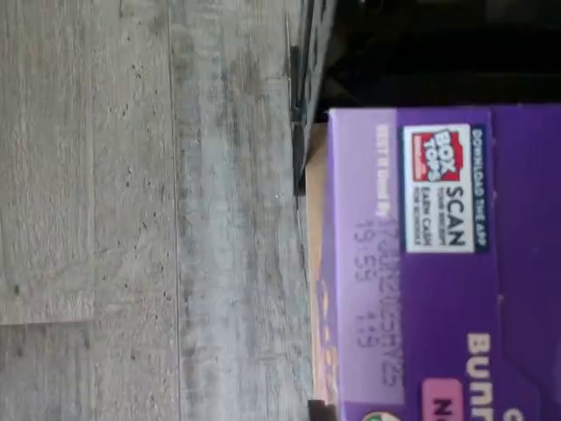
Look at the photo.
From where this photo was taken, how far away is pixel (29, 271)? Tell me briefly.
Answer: Pixel (29, 271) sits 368 millimeters from the camera.
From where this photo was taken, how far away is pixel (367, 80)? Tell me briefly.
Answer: Pixel (367, 80) sits 259 millimeters from the camera.
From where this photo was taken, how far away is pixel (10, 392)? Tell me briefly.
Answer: Pixel (10, 392) sits 359 millimeters from the camera.
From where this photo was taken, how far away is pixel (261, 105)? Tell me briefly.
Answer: Pixel (261, 105) sits 385 millimeters from the camera.
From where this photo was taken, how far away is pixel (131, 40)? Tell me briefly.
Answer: Pixel (131, 40) sits 387 millimeters from the camera.
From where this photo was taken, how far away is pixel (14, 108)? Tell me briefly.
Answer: Pixel (14, 108) sits 380 millimeters from the camera.
